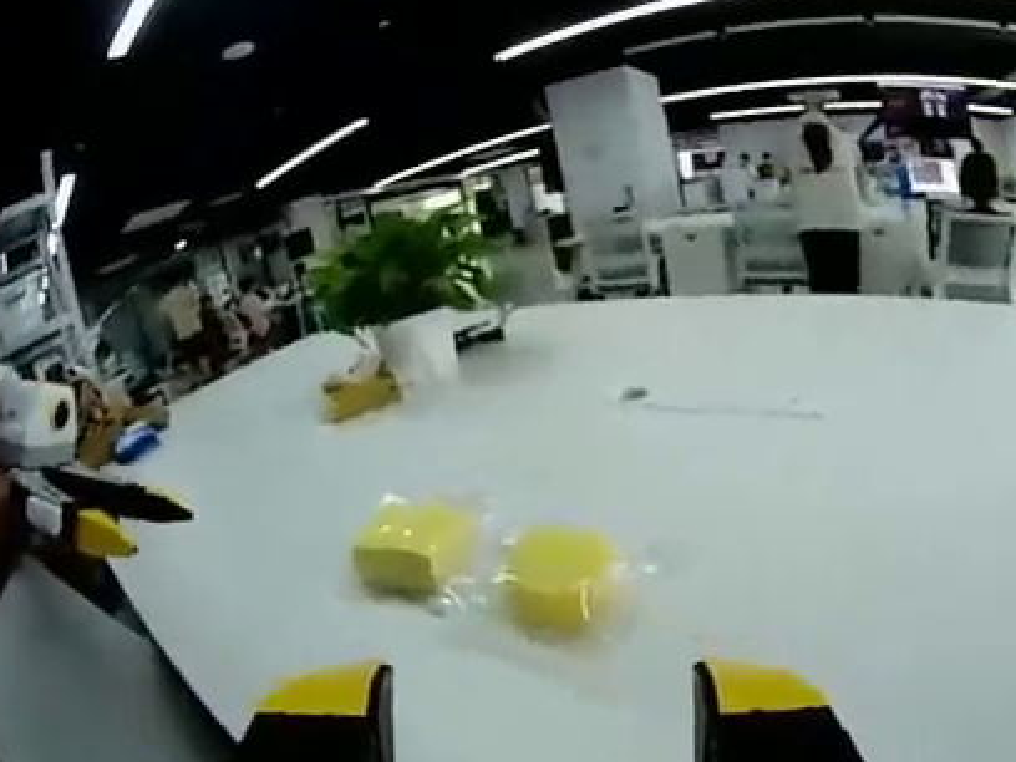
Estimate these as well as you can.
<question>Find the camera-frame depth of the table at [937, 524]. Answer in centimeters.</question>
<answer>About 32.7 cm.</answer>
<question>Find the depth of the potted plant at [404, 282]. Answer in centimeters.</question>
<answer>About 83.3 cm.</answer>
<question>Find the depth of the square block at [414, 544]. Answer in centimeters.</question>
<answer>About 40.3 cm.</answer>
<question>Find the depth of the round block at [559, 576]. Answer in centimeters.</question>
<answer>About 34.1 cm.</answer>
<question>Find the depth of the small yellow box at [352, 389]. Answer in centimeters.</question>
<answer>About 85.2 cm.</answer>
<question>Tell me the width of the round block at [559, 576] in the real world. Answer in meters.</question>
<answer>About 0.077 m.</answer>
